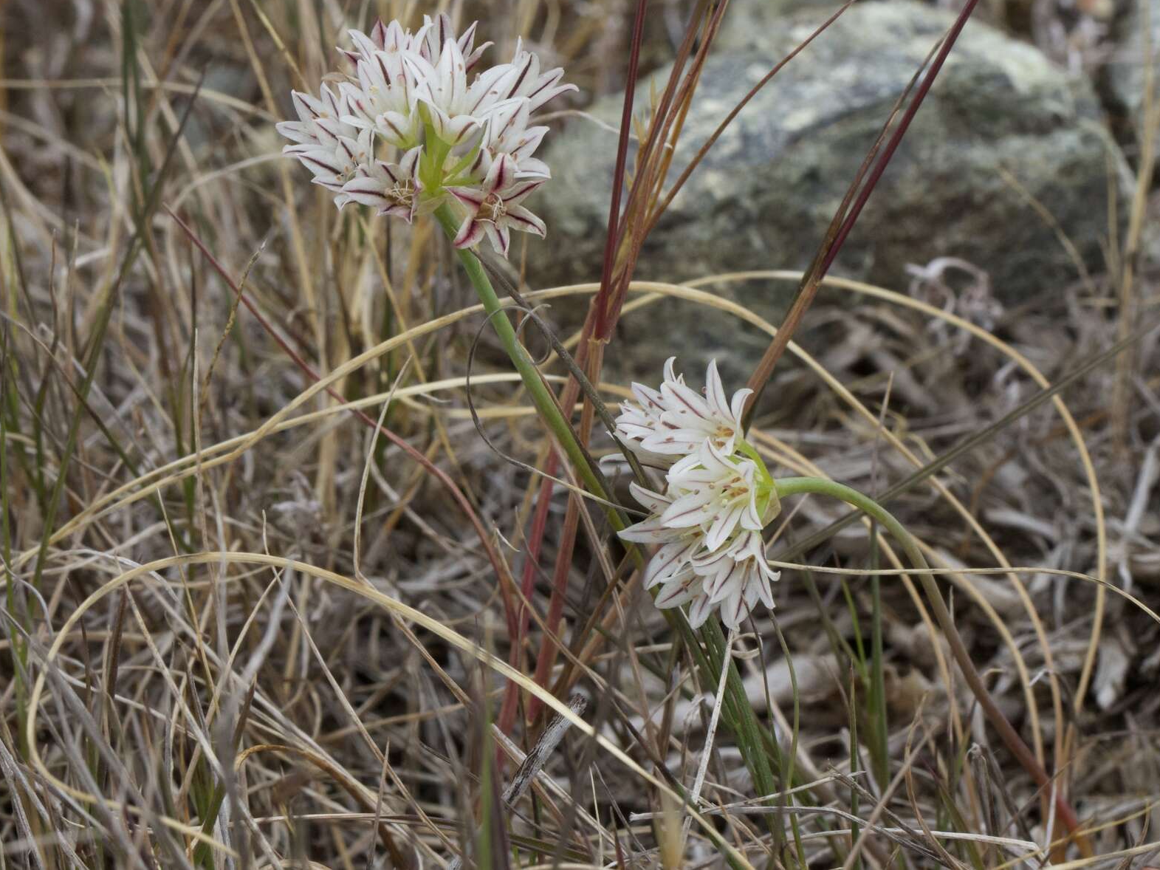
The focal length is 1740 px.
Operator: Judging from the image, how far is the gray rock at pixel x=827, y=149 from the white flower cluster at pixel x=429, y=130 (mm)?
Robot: 187 millimeters
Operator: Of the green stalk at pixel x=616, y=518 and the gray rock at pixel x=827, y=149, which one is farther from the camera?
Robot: the gray rock
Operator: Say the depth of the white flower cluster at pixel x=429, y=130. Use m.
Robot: 0.234 meters
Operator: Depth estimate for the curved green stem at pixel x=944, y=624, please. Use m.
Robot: 0.258 meters
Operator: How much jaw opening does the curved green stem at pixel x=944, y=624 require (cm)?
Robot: 0.2 centimeters
